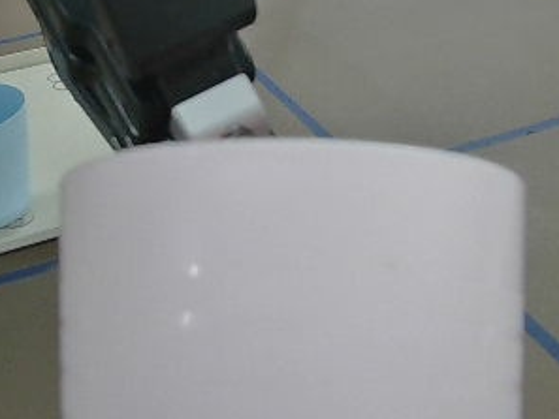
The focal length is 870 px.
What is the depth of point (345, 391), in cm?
11.1
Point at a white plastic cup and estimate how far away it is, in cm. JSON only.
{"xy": [292, 342], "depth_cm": 11.1}
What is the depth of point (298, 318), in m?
0.11
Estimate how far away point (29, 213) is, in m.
0.62
